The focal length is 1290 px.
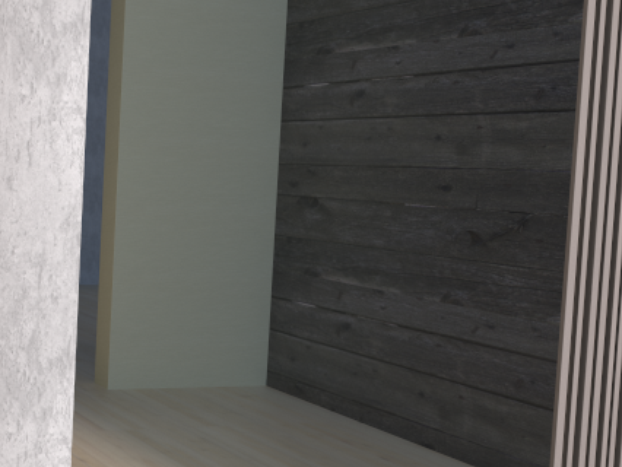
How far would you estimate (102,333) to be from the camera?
603cm

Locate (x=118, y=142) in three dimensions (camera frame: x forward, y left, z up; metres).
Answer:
(5.90, 0.86, 0.41)

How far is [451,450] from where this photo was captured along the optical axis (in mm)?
4809

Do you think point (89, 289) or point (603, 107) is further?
point (89, 289)

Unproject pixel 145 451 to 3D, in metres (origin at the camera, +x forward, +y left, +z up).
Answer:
(4.66, 0.59, -0.78)

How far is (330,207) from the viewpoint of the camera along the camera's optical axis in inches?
227

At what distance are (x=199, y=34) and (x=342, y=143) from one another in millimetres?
906

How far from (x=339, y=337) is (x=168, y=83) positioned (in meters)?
1.41

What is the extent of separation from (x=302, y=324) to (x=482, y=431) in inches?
59.5

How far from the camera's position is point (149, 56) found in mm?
5938

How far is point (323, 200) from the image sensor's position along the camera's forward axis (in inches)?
229

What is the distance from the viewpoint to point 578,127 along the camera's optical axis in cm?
266

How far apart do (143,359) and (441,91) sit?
1995 mm

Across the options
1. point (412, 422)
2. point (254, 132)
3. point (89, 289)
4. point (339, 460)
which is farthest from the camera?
point (89, 289)

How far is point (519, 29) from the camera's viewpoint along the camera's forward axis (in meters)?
4.53

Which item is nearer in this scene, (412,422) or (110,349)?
(412,422)

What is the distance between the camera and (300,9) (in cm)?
610

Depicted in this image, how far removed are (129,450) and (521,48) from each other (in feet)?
6.54

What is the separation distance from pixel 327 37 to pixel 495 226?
5.26ft

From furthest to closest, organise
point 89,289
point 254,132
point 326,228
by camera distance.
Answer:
point 89,289 > point 254,132 > point 326,228

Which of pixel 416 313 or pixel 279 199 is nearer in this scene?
pixel 416 313

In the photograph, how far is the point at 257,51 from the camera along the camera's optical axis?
617cm

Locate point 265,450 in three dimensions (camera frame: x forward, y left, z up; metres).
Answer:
(4.78, 0.17, -0.80)
